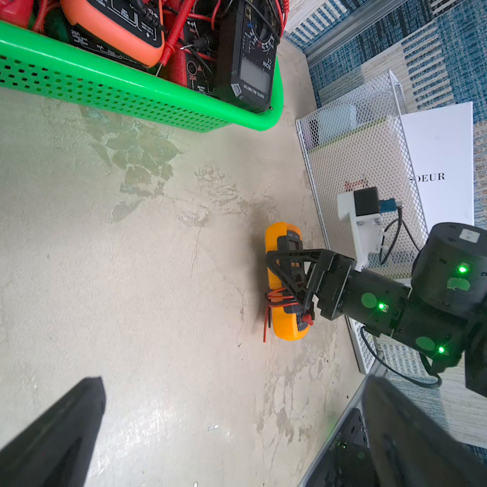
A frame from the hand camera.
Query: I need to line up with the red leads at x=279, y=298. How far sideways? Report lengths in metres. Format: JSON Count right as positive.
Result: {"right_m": 0.058}
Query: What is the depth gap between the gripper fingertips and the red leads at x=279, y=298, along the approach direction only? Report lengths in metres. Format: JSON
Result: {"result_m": 0.221}
